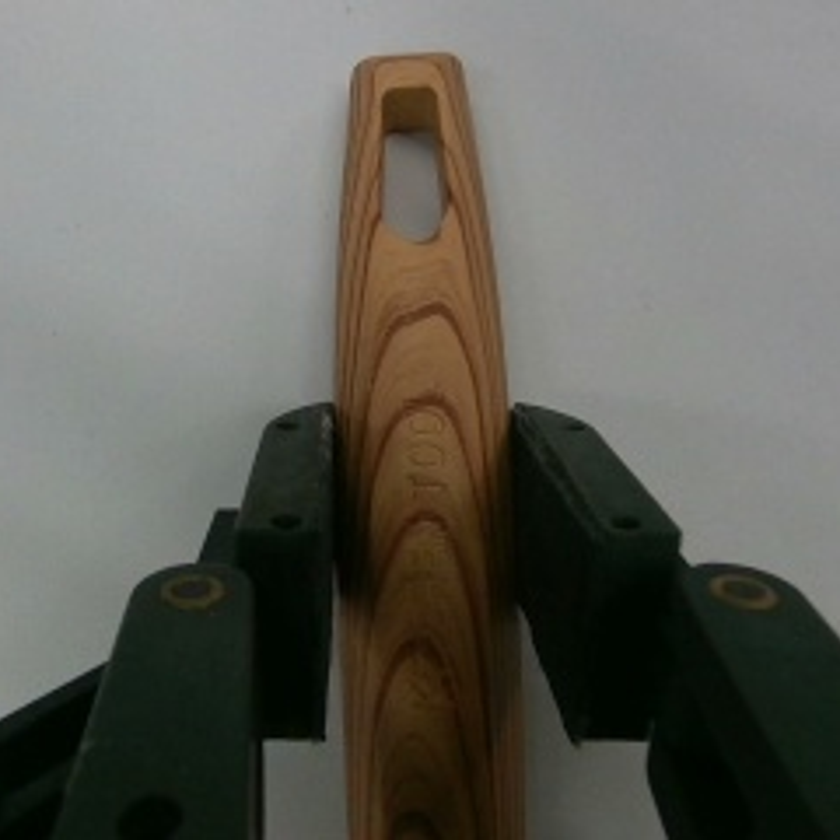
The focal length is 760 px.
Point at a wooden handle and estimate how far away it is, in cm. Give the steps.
Location: (428, 631)
Edges: (344, 451), (504, 446)
Apparent span = √((504 − 344)² + (451 − 446)²) = 160 px
Real span ≈ 1.9 cm
Distance from the camera = focal length × real span / apparent span = 760 × 1.9 / 160 = 9.0 cm
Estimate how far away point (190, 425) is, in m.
0.11
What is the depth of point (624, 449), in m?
0.11
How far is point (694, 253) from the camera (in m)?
0.11
